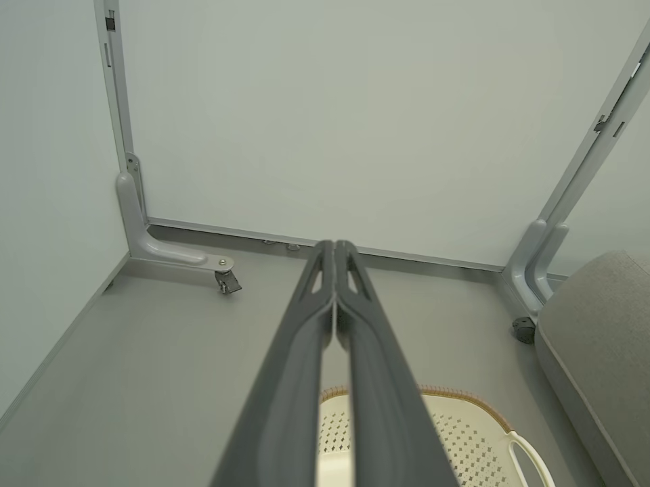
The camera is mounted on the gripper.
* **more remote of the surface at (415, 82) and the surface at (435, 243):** The surface at (435, 243).
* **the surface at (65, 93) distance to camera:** 421 mm.
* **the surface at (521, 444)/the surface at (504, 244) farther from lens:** The surface at (504, 244).
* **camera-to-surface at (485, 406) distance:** 471 mm.
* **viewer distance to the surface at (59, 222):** 459 mm.
